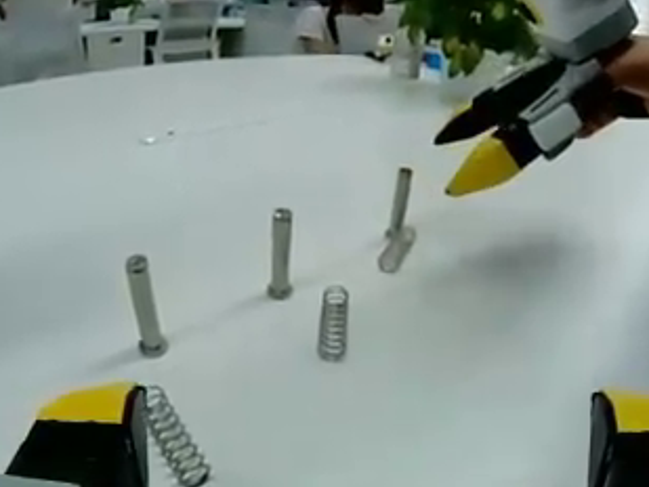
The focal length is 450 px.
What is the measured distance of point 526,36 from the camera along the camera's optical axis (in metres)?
0.795

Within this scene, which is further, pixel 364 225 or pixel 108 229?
pixel 364 225

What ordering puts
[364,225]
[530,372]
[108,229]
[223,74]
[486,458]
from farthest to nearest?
[223,74] > [364,225] > [108,229] > [530,372] > [486,458]

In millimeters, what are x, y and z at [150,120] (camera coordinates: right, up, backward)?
(-261, 173, -604)

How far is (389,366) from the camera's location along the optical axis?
239 millimetres

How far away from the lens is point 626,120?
3.392 ft

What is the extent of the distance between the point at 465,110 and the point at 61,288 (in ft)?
1.133

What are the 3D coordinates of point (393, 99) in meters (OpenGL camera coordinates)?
(0.138, 0.290, -0.859)

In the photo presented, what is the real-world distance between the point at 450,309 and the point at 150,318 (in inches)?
7.31

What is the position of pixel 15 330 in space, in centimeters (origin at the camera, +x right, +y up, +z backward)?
(-19.2, -5.9, -22.4)

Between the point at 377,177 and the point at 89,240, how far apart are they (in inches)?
11.82

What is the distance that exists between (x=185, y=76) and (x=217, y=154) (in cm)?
53.1

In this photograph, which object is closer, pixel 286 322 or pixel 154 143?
pixel 286 322

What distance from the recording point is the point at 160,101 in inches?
27.83

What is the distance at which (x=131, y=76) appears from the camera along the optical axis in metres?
0.915

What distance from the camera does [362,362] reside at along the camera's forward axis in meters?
0.241

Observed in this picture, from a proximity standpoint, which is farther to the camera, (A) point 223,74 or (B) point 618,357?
(A) point 223,74

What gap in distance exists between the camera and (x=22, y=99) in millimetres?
697

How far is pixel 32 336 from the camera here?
223 millimetres

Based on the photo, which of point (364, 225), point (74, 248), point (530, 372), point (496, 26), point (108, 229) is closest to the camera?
point (530, 372)

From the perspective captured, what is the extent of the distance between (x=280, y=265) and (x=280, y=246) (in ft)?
0.045

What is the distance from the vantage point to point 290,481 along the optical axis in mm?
174

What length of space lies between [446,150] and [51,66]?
1.164 metres
